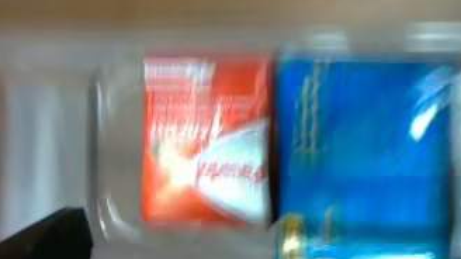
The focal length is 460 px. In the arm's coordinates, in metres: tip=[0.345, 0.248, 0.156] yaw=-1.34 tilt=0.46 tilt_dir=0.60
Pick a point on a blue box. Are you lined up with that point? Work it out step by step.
Blue box: pixel (364, 110)
Where the gripper would land: (336, 138)
Offset right in the picture ≈ 0.014 m
Offset up in the picture ≈ 0.014 m
Picture right, in the arm's axes = (cos(yaw), sin(yaw)) = (cos(-1.34), sin(-1.34)) = (0.229, -0.973)
Picture up, in the arm's axes = (-sin(yaw), cos(yaw)) = (0.973, 0.229)
Move = offset right × picture right + offset up × picture up = 0.014 × (0.229, -0.973) + 0.014 × (0.973, 0.229) = (0.017, -0.010) m
Target = tip + move = (0.345, 0.248) + (0.017, -0.010) = (0.362, 0.238) m
Distance to move = √(0.017² + (-0.010)²) = 0.01972 m
Lined up (within 0.02 m)? 0.01972 < 0.02, so yes
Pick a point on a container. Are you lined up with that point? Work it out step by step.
Container: pixel (40, 96)
Where the gripper would land: (336, 138)
Offset right in the picture ≈ -0.202 m
Offset up in the picture ≈ 0.015 m
Picture right, in the arm's axes = (cos(yaw), sin(yaw)) = (cos(-1.34), sin(-1.34)) = (0.229, -0.973)
Picture up, in the arm's axes = (-sin(yaw), cos(yaw)) = (0.973, 0.229)
Move = offset right × picture right + offset up × picture up = -0.202 × (0.229, -0.973) + 0.015 × (0.973, 0.229) = (-0.032, 0.200) m
Target = tip + move = (0.345, 0.248) + (-0.032, 0.200) = (0.313, 0.448) m
Distance to move = √((-0.032)² + 0.200²) = 0.203 m
Lined up (within 0.02 m)? 0.203 ≥ 0.02, so no
